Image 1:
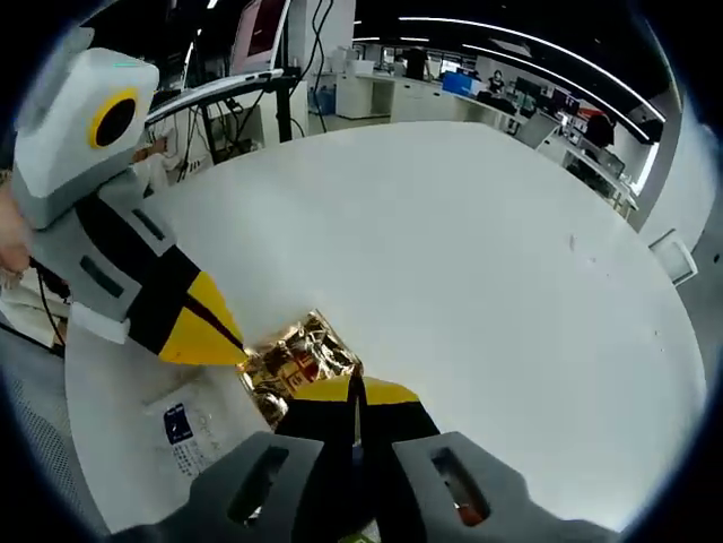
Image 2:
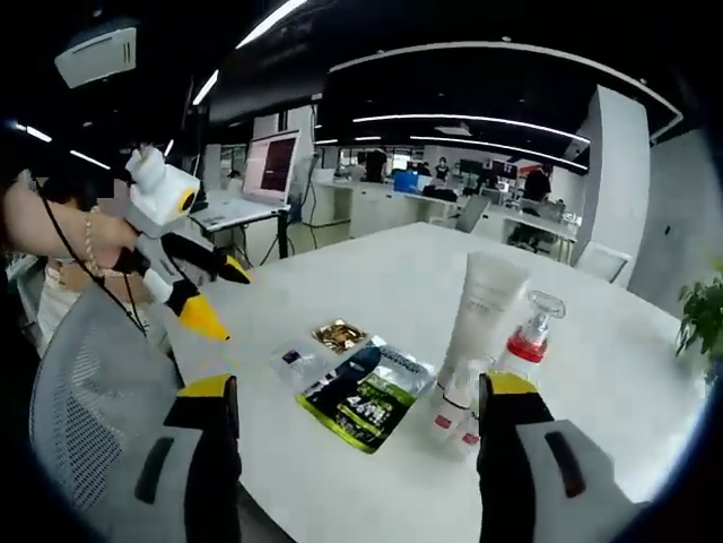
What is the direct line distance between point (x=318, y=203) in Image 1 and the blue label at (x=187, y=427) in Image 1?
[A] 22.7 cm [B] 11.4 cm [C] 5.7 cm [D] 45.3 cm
A
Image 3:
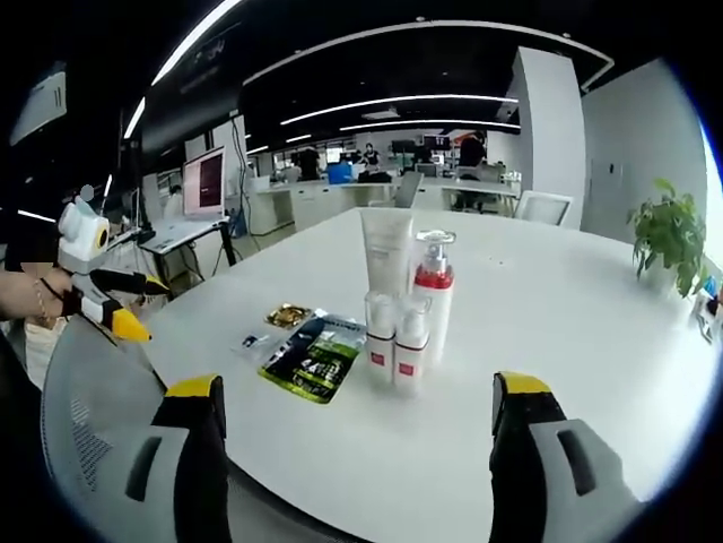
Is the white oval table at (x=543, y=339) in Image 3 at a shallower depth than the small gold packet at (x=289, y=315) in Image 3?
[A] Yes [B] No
A
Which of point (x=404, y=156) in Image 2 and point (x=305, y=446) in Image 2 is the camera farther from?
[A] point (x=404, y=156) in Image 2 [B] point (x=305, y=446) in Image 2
A
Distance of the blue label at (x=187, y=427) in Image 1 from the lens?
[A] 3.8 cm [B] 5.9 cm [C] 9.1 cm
C
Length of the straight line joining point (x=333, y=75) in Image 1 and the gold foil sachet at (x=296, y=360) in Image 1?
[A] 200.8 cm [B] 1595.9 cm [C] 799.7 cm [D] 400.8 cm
D
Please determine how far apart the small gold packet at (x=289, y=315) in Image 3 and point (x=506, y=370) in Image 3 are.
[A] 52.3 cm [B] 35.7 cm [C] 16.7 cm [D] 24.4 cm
B
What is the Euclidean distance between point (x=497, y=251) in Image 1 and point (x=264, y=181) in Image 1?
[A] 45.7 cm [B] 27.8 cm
B
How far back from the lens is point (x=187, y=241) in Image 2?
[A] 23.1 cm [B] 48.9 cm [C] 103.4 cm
A
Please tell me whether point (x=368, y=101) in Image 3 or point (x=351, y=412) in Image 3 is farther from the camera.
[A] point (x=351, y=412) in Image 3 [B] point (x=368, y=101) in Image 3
B
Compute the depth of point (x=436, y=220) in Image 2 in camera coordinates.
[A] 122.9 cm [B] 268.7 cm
B
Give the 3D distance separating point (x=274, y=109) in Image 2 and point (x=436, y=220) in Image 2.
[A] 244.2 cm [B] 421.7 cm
A
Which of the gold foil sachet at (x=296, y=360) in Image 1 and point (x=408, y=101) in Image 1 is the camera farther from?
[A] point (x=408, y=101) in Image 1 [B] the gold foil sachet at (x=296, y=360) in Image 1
A
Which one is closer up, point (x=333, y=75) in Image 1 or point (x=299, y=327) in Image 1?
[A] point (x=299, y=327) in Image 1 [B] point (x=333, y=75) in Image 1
A
